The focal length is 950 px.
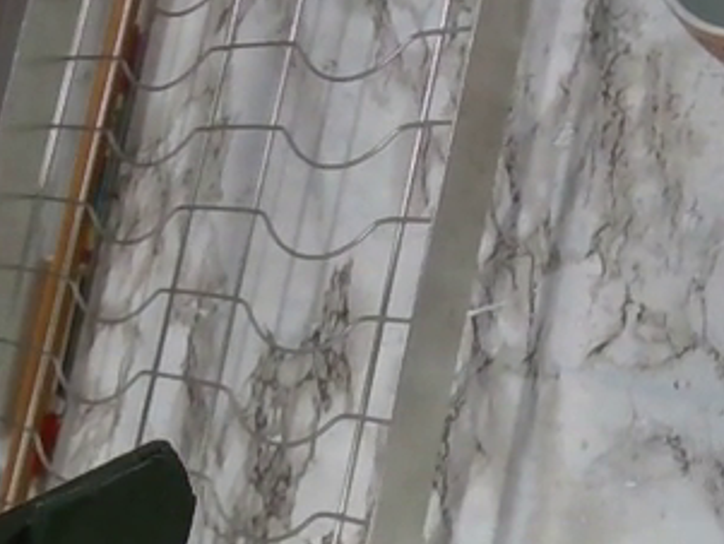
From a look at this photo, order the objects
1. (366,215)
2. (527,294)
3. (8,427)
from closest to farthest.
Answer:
(527,294) < (366,215) < (8,427)

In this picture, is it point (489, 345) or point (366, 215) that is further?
point (366, 215)

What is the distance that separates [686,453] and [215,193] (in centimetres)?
28.9

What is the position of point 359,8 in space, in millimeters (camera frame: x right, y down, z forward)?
(0, -127, 475)

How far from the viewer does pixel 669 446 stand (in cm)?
32.2

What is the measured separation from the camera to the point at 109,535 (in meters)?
0.123

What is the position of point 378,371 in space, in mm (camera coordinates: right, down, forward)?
(8, 44, 415)

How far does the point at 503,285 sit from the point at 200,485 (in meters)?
0.188

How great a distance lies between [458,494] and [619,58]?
18.6cm

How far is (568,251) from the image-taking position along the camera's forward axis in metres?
0.368

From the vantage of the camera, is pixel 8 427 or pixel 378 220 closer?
pixel 378 220

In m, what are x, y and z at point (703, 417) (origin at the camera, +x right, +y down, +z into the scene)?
(0.120, 0.051, 0.317)

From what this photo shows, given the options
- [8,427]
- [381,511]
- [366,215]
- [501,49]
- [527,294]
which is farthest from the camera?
[8,427]

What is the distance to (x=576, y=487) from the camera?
34.2 centimetres

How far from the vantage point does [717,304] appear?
1.060ft

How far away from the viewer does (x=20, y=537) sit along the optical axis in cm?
10.5

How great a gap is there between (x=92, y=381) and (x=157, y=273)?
0.236 feet

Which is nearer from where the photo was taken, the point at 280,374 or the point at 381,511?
the point at 381,511

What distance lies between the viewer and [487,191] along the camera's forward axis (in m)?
0.339

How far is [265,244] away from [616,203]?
0.188 meters

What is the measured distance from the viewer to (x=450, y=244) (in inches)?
12.85

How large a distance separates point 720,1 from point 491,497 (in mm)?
201

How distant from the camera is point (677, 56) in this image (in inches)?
14.07
